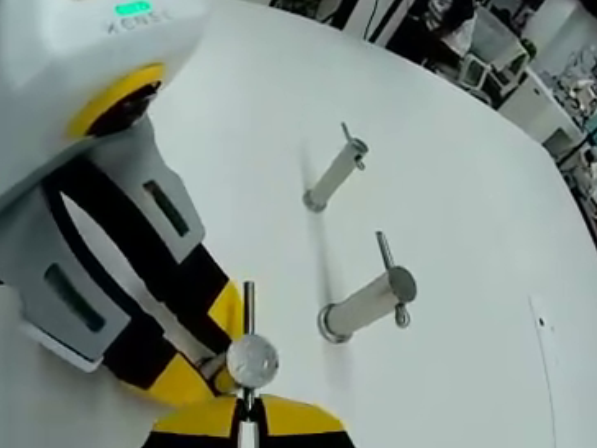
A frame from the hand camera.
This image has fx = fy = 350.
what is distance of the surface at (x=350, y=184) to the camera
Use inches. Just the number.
11.3
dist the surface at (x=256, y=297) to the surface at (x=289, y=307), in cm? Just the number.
2.1
